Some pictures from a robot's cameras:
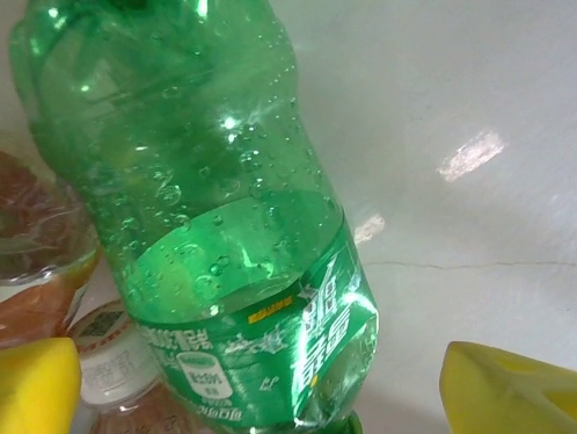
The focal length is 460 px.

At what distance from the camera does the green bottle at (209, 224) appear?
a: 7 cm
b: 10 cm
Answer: b
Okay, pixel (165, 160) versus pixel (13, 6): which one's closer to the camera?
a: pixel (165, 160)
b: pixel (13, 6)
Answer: a
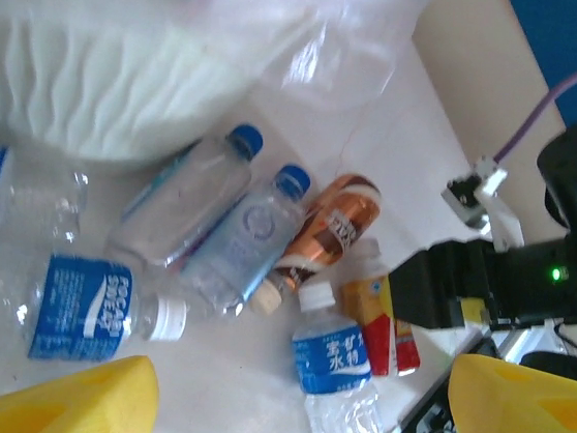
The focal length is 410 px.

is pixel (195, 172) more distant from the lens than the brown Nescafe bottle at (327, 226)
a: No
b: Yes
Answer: a
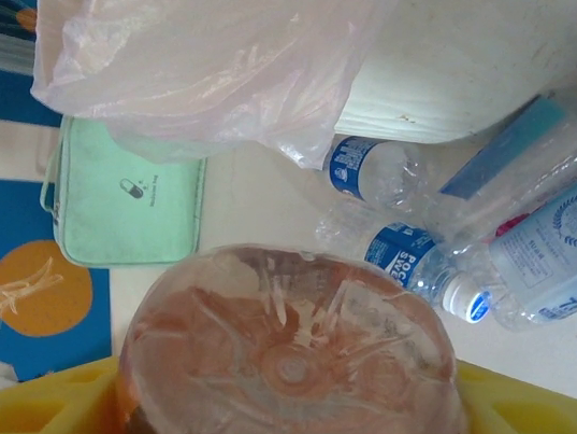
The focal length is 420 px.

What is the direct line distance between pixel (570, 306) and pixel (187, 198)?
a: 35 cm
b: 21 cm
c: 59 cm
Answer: c
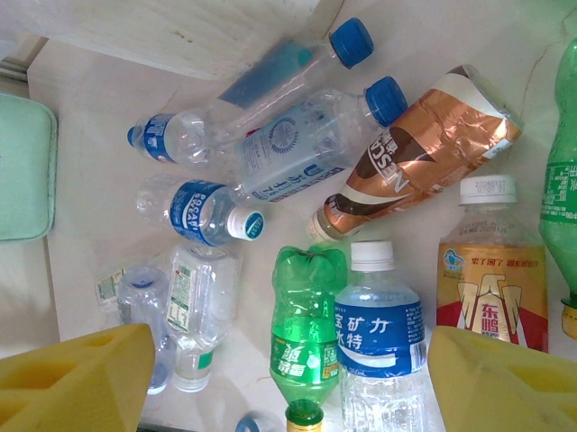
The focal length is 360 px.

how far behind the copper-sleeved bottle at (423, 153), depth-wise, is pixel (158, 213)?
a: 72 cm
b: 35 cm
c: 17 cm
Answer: c
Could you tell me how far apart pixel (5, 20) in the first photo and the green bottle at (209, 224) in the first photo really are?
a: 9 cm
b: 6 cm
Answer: a
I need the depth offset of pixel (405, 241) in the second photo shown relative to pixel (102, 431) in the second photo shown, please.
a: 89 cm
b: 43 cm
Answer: b
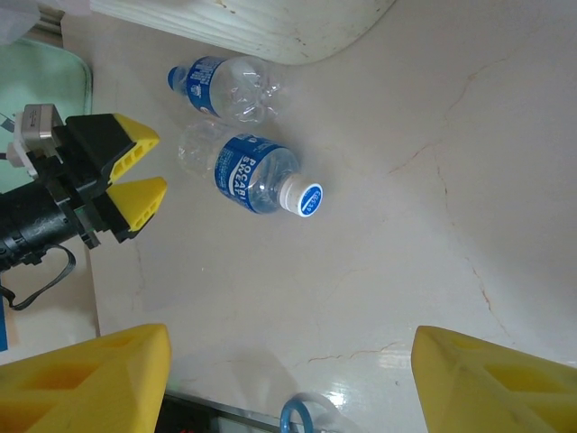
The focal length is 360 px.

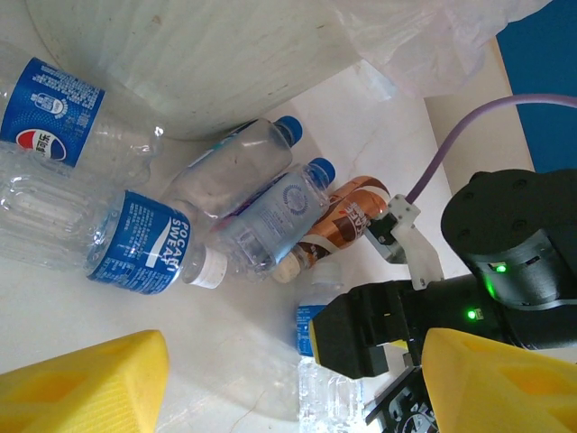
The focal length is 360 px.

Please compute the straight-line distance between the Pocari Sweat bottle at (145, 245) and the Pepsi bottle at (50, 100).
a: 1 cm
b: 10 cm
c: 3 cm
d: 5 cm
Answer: b
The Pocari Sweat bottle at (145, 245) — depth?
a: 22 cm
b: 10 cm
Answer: a
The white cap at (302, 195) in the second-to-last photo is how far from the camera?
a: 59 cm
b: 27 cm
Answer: b
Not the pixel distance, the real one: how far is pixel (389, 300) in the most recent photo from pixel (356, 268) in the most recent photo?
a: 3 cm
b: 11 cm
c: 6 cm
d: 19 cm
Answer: d
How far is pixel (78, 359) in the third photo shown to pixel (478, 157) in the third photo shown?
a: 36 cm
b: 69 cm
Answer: b
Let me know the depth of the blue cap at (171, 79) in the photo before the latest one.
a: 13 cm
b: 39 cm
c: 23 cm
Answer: b
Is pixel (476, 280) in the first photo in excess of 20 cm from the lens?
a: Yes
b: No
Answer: b
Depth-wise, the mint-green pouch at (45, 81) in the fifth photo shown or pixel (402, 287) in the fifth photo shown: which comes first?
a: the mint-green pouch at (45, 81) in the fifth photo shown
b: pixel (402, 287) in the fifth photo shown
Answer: b
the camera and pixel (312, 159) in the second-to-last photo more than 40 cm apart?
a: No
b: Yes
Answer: a
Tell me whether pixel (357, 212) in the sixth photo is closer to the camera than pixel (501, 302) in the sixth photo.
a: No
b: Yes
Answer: a
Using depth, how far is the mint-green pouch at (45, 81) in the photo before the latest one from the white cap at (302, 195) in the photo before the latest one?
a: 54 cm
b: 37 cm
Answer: a
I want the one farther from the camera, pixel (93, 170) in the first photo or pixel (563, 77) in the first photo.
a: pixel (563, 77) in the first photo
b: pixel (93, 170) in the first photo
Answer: a
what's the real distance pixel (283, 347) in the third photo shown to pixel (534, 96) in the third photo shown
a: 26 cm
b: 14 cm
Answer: a
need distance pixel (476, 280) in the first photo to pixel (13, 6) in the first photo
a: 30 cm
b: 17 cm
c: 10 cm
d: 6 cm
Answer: b
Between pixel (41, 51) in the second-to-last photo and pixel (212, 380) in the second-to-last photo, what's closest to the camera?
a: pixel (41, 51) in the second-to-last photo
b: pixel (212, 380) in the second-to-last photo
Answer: b
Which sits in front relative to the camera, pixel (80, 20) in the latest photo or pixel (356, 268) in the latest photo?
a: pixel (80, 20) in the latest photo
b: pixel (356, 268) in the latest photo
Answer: a
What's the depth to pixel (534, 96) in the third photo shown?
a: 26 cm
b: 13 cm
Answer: a
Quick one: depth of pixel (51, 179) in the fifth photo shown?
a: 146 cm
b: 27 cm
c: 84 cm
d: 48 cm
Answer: b
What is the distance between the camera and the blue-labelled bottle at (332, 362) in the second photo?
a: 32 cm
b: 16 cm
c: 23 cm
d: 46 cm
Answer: a
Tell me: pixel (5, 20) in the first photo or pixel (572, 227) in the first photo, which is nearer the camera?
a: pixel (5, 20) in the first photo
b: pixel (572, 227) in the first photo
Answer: a
